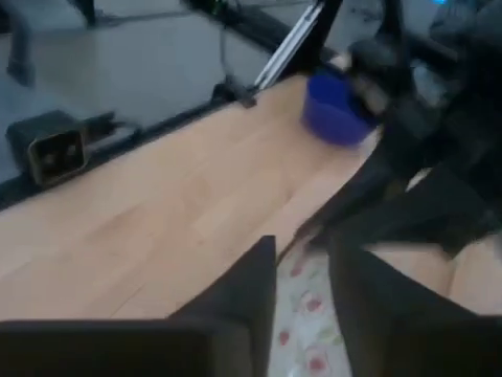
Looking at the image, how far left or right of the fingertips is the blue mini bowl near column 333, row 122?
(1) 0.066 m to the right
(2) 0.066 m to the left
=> (1)
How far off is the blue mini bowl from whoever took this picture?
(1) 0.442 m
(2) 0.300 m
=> (1)
